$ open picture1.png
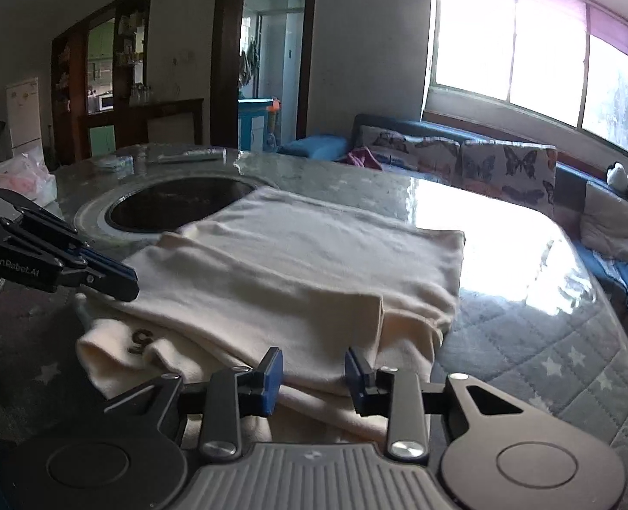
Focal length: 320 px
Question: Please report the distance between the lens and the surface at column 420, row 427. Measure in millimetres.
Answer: 63mm

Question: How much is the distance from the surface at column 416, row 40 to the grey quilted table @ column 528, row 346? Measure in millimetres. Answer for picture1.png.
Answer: 2145mm

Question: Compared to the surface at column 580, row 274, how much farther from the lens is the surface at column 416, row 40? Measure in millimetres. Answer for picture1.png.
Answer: 1347mm

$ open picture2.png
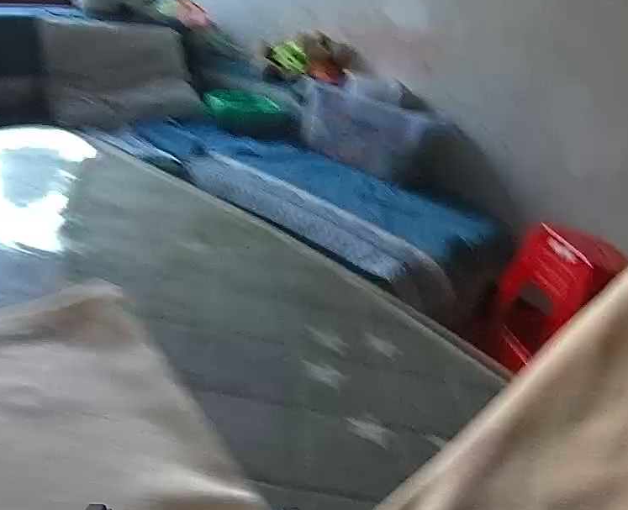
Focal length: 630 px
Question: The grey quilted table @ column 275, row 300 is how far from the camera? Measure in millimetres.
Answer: 400mm

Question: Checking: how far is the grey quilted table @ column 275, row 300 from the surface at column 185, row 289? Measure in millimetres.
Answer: 58mm

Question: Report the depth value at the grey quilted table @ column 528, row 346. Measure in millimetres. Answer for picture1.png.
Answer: 214mm

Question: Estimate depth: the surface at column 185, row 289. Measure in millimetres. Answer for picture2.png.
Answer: 382mm

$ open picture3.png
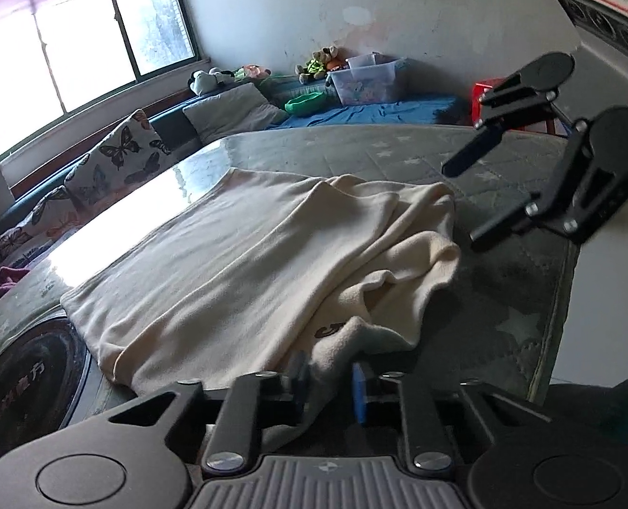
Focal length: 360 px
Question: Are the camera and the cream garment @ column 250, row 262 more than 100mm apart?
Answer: yes

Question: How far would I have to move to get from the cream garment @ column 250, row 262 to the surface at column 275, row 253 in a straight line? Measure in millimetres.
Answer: 19mm

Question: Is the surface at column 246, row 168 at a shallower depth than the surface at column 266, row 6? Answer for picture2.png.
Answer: yes

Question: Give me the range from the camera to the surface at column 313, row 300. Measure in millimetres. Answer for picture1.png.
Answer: 208mm

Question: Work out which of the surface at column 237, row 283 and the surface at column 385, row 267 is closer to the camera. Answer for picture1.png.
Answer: the surface at column 237, row 283

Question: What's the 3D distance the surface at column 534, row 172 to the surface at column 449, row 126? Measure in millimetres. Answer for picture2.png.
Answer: 345mm

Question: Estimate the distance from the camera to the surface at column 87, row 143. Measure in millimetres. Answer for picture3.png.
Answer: 2018mm

